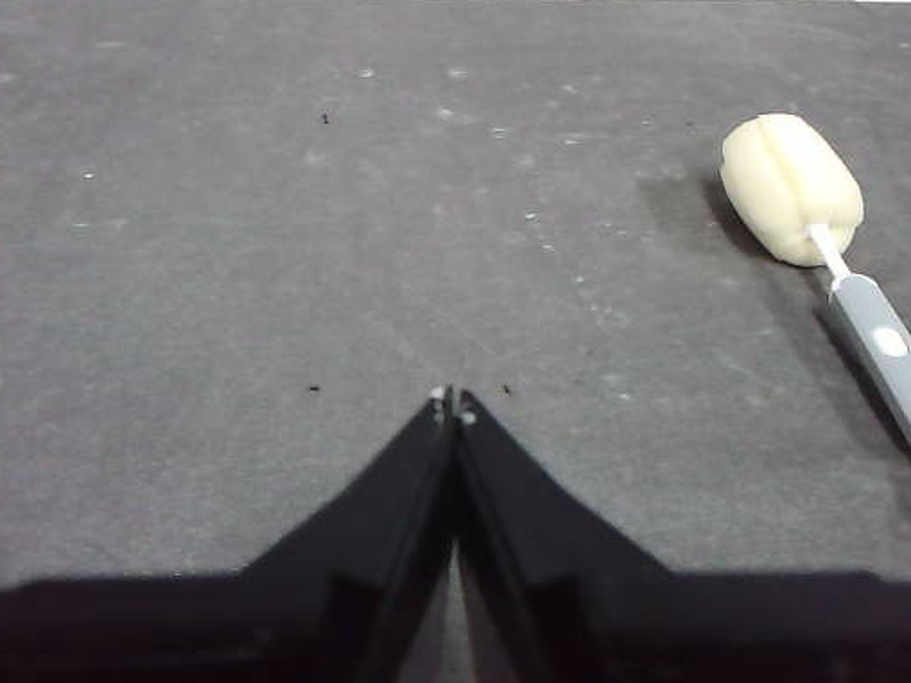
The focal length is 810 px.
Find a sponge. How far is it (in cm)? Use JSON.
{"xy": [788, 181], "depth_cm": 38.4}
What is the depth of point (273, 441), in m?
0.279
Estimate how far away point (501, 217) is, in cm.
41.3
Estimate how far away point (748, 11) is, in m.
0.732
